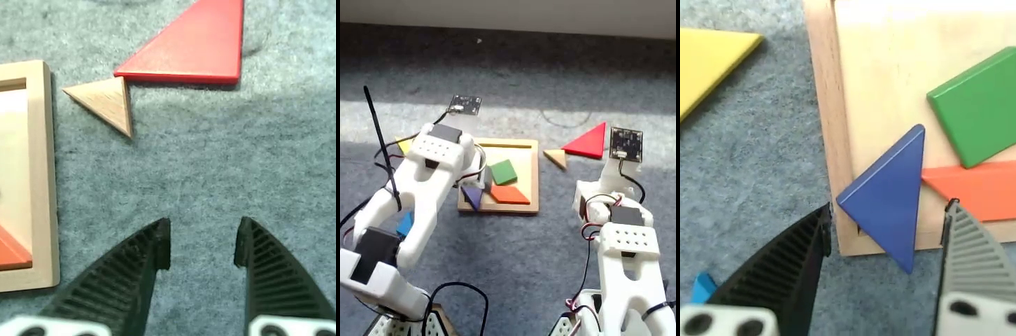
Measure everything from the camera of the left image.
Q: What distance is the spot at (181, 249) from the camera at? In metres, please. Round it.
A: 0.16
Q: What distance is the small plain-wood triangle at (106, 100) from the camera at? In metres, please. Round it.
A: 0.17
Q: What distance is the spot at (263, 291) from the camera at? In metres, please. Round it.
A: 0.09
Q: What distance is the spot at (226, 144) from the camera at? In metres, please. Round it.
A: 0.17
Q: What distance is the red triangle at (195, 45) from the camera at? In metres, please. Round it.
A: 0.17
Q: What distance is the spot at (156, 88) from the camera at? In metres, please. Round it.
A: 0.18
